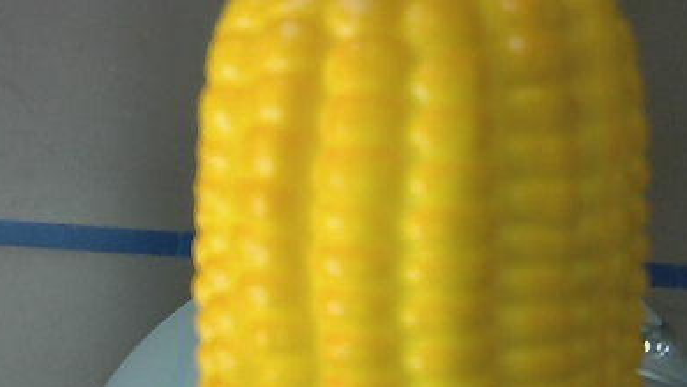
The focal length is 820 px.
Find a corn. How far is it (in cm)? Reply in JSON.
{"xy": [419, 186], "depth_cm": 7.9}
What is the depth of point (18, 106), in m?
0.300
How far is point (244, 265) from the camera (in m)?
0.084
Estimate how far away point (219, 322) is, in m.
0.088
